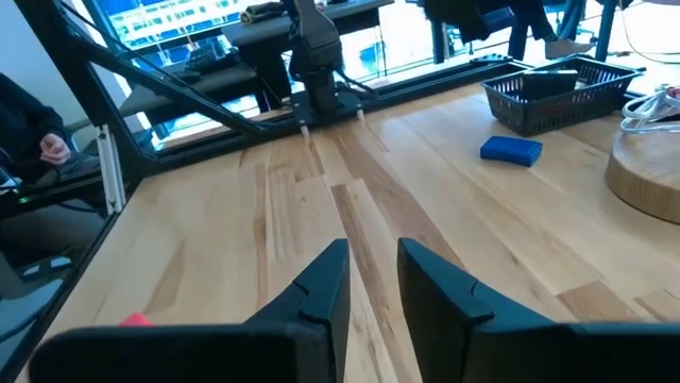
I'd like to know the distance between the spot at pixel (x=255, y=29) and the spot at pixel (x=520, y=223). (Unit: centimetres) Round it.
91 centimetres

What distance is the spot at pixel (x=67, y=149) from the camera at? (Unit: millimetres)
1294 millimetres

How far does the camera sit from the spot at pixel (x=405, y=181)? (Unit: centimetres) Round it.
43 centimetres

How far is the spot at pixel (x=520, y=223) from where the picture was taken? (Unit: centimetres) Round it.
33 centimetres

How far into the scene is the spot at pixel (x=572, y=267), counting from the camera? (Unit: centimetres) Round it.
27 centimetres

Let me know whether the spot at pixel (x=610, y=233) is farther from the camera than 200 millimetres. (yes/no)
yes

